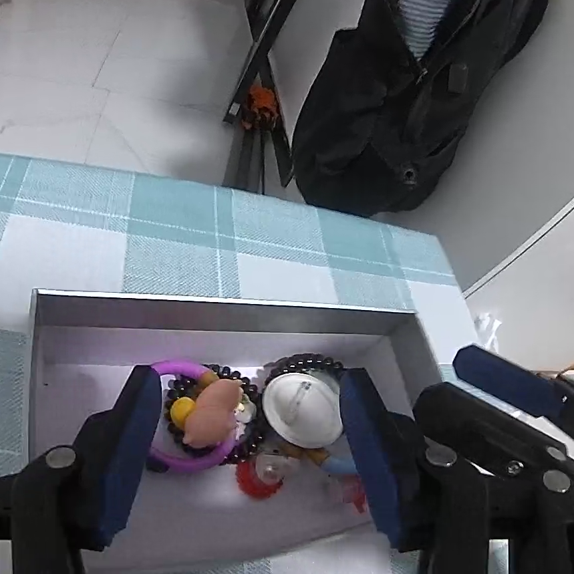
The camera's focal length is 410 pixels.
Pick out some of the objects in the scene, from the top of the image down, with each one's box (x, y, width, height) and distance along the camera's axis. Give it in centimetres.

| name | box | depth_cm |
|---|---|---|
| gray rectangular box | [28, 290, 414, 283] | 16.9 |
| black beaded bracelet | [265, 353, 79, 34] | 21.3 |
| purple ring | [149, 360, 88, 113] | 18.8 |
| black beaded bracelet | [164, 365, 104, 99] | 19.1 |
| white round lid | [263, 373, 80, 76] | 19.0 |

